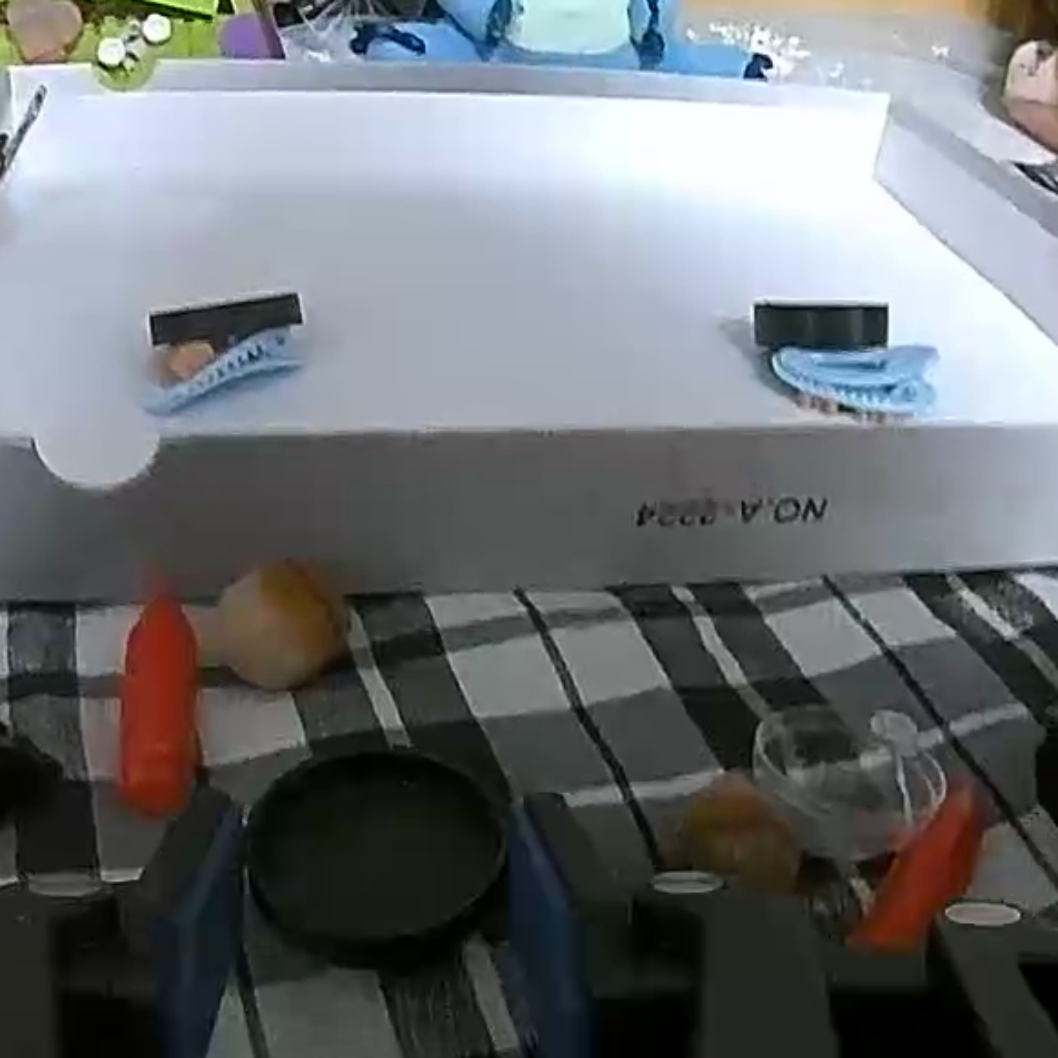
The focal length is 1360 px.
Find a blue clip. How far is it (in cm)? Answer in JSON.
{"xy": [871, 382], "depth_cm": 29.7}
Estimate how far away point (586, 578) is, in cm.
23.8
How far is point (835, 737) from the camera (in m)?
0.212
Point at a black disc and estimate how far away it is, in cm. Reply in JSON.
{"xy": [377, 849], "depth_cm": 17.0}
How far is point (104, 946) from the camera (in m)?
0.097
